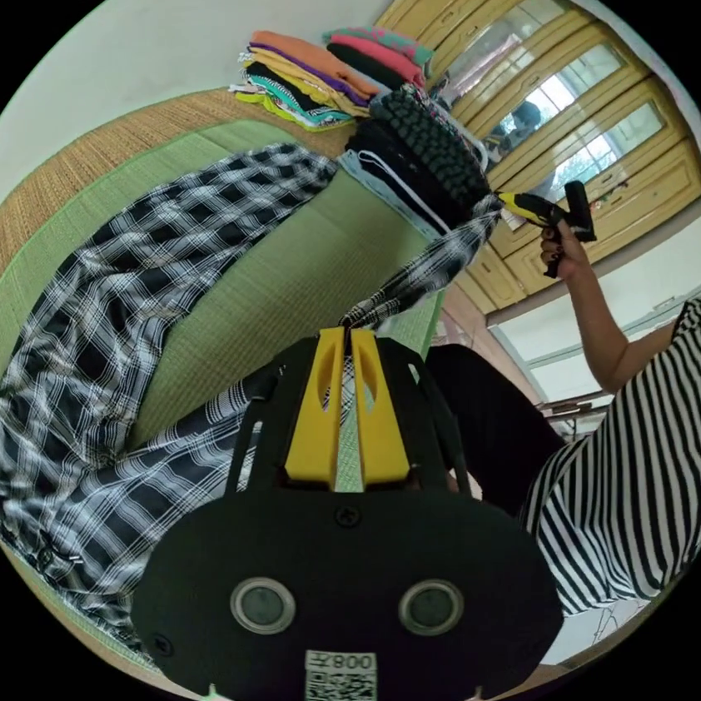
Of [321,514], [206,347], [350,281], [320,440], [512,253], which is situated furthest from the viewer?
[512,253]

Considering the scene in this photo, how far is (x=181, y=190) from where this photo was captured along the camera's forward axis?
263 mm

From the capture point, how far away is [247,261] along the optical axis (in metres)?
0.295

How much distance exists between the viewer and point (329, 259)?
356 mm

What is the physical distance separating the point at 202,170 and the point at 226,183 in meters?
0.065

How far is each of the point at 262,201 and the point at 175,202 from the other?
146mm

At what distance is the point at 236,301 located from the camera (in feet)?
0.899

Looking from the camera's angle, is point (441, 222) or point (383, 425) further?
point (441, 222)

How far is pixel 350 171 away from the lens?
0.451 m

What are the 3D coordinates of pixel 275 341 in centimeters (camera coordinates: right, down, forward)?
(-9.4, -1.1, 28.4)

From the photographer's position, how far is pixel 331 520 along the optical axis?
0.156 feet

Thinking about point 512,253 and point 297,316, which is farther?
point 512,253

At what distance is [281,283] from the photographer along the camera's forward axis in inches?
12.20

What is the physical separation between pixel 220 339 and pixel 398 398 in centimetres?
24.4

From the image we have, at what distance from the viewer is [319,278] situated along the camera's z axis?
338 mm

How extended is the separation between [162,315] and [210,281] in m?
0.074

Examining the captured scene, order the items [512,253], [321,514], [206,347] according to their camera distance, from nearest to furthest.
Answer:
[321,514] < [206,347] < [512,253]

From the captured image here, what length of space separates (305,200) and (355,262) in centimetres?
15.3

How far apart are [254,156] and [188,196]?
0.167m

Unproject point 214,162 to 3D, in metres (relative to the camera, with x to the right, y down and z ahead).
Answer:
(-0.252, -0.344, 0.301)

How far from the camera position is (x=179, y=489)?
187 millimetres

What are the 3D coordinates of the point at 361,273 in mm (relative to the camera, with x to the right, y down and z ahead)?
(19, -128, 377)
